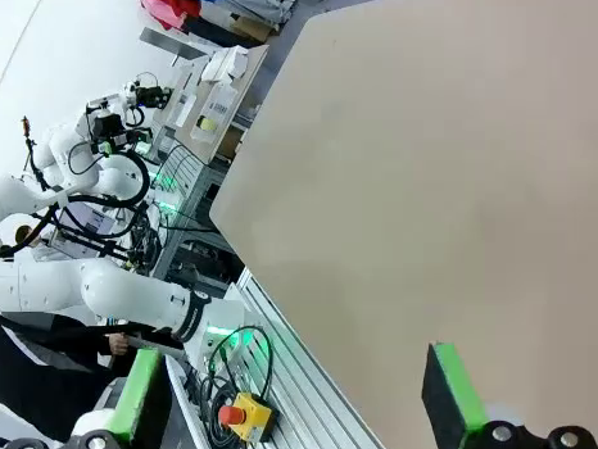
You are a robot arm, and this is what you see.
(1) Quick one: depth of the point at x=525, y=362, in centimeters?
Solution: 35.7 cm.
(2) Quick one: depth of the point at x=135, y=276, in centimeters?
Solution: 96.0 cm.
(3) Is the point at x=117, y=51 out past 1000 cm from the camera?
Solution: No.
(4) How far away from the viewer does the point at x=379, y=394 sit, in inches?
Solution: 19.0 in.
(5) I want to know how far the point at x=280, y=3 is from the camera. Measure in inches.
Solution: 176.3 in.
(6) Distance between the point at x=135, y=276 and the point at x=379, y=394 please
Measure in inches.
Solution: 25.8 in.
